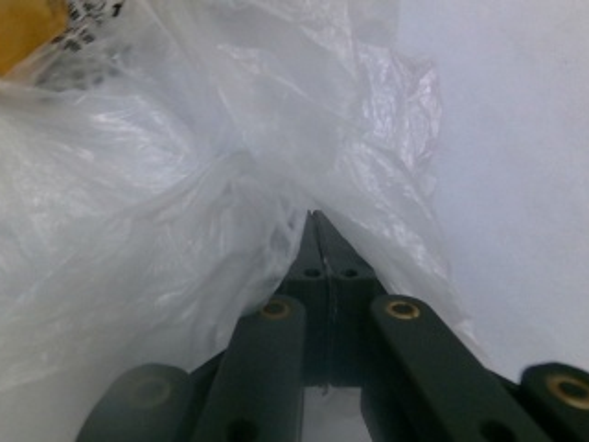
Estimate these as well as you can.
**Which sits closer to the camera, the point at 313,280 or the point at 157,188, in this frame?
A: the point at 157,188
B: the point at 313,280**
B

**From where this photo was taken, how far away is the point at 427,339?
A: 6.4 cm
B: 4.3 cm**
A

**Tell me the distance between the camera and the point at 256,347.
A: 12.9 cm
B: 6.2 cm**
B

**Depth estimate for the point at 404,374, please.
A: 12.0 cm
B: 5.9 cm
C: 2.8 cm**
B

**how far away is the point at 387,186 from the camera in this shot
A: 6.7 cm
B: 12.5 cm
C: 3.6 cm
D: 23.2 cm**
B

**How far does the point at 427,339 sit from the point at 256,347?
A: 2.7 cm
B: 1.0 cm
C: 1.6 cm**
A

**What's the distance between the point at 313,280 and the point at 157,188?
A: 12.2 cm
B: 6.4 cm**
B

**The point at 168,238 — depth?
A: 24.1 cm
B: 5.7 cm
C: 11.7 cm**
C

